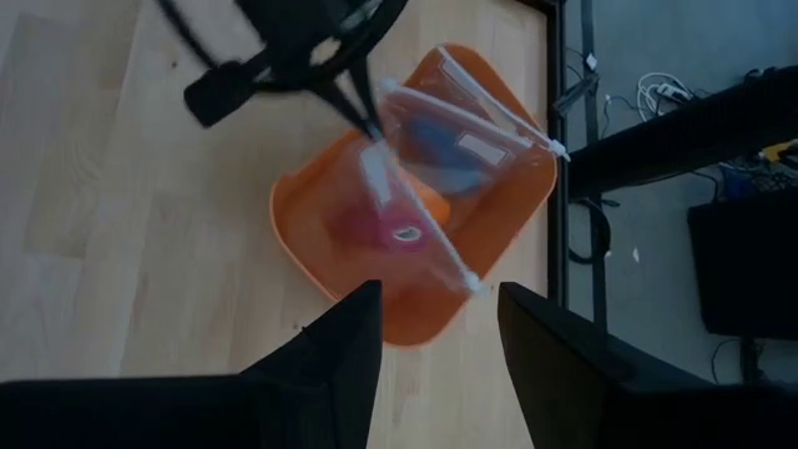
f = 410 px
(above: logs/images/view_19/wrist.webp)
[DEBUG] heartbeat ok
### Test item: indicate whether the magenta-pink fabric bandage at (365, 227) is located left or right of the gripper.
left

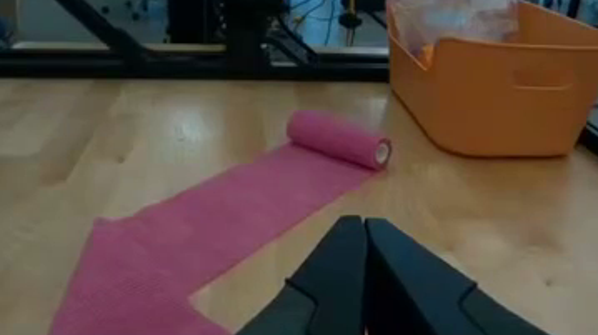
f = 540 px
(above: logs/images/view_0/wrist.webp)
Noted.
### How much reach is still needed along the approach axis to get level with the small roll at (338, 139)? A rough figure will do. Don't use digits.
thirty-eight centimetres

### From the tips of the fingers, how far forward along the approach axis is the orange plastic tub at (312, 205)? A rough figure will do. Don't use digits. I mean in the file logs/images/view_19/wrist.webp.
thirty-one centimetres

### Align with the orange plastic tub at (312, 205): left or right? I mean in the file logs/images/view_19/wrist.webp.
left

